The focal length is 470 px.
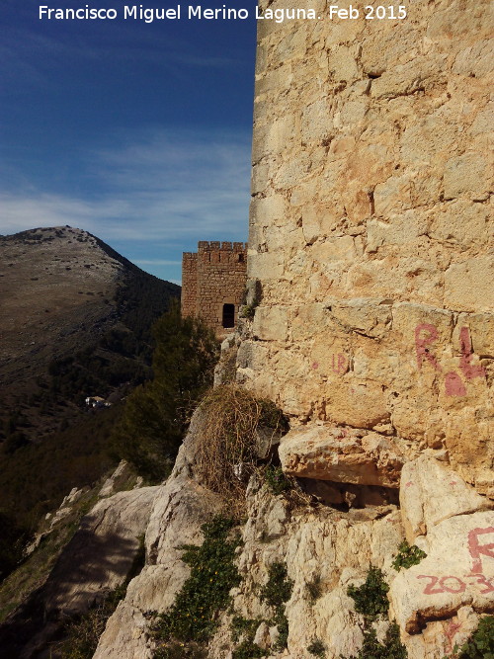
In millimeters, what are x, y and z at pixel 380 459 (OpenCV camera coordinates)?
(856, 834, 3027)

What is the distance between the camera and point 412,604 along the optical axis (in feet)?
7.45

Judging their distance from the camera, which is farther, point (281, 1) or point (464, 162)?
point (281, 1)

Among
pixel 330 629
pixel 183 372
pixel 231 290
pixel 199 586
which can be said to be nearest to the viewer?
pixel 330 629

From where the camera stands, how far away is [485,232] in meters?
2.60

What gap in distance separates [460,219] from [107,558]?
6.24 meters

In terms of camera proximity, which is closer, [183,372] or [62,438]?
[183,372]

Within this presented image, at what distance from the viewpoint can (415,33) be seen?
299 centimetres

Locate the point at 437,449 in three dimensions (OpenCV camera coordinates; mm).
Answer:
(1126, 707, 2801)

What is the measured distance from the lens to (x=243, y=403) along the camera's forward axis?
390cm

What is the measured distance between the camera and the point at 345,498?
334 cm

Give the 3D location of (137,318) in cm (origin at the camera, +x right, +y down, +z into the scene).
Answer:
(-1300, -129, 5634)

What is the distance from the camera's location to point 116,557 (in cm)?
646

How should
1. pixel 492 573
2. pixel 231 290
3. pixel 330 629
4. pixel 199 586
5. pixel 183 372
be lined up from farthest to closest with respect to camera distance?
pixel 231 290
pixel 183 372
pixel 199 586
pixel 330 629
pixel 492 573

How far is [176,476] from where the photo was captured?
14.6ft

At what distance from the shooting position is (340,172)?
3412mm

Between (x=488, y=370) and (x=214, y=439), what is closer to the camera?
(x=488, y=370)

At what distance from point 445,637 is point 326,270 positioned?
229 centimetres

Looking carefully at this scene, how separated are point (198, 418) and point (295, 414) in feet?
3.65

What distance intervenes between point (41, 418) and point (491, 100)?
3608cm

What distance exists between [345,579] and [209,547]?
1.26 meters

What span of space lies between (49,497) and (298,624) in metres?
21.2

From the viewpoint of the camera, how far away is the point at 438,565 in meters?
2.37
